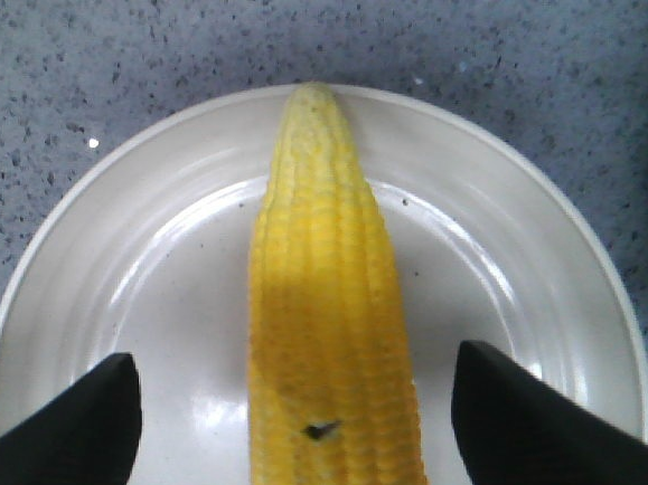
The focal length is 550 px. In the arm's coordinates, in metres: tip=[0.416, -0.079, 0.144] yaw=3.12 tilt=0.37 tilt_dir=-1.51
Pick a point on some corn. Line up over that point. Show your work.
Corn: at (337, 466)
Spot straight below the gripper: (298, 369)
Gap right in the image ≈ 0.008 m
Gap up in the image ≈ -0.021 m
Image right, in the arm's axes = (cos(yaw), sin(yaw)) = (cos(3.12), sin(3.12)) = (-1.000, 0.022)
Image up, in the arm's axes = (-sin(yaw), cos(yaw)) = (-0.022, -1.000)
Move = gap right · image right + gap up · image up = 0.008 · (-1.000, 0.022) + (-0.021) · (-0.022, -1.000) = (-0.008, 0.021) m
Target = tip + move = (0.416, -0.079) + (-0.008, 0.021) = (0.408, -0.058) m
Length of the move = √((-0.008)² + 0.021²) = 0.022 m
Lined up before moving (within 0.02 m)? 0.022 ≥ 0.02, so no
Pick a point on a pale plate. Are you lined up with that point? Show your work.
Pale plate: at (133, 267)
Spot straight below the gripper: (298, 369)
Gap right in the image ≈ -0.056 m
Gap up in the image ≈ 0.021 m
Image right, in the arm's axes = (cos(yaw), sin(yaw)) = (cos(3.12), sin(3.12)) = (-1.000, 0.022)
Image up, in the arm's axes = (-sin(yaw), cos(yaw)) = (-0.022, -1.000)
Move = gap right · image right + gap up · image up = -0.056 · (-1.000, 0.022) + 0.021 · (-0.022, -1.000) = (0.056, -0.022) m
Target = tip + move = (0.416, -0.079) + (0.056, -0.022) = (0.472, -0.101) m
Length of the move = √(0.056² + (-0.022)²) = 0.060 m
Lined up (within 0.02 m)? 0.060 ≥ 0.02, so no
